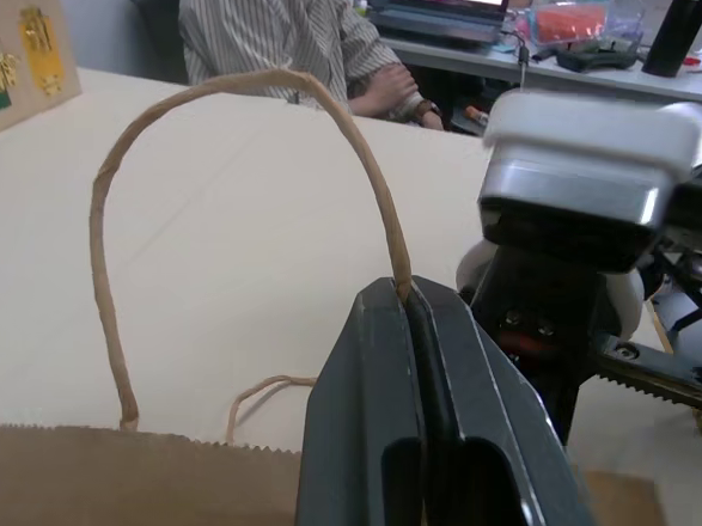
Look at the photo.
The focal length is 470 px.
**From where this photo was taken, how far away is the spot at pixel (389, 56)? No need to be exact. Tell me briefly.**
Roughly 103 centimetres from the viewpoint.

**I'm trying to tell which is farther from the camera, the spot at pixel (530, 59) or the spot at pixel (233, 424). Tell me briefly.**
The spot at pixel (530, 59) is the farther one.

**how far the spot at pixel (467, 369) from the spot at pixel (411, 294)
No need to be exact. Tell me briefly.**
Estimated: 2 centimetres.

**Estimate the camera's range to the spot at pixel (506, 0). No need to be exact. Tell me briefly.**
About 112 centimetres from the camera.

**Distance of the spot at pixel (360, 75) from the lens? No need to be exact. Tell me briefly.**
Looks like 104 centimetres.

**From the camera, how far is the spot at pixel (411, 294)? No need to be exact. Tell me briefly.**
About 8 centimetres.

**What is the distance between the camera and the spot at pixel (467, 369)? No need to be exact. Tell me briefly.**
7 centimetres from the camera.

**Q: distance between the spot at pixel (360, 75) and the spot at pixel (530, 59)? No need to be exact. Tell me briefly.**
I get 37 centimetres.

